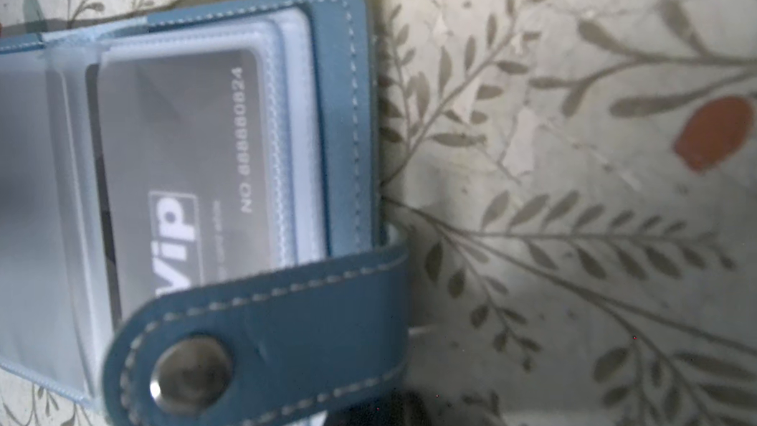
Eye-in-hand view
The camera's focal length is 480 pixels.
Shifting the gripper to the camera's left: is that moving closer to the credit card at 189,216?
yes
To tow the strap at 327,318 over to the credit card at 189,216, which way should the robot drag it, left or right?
left
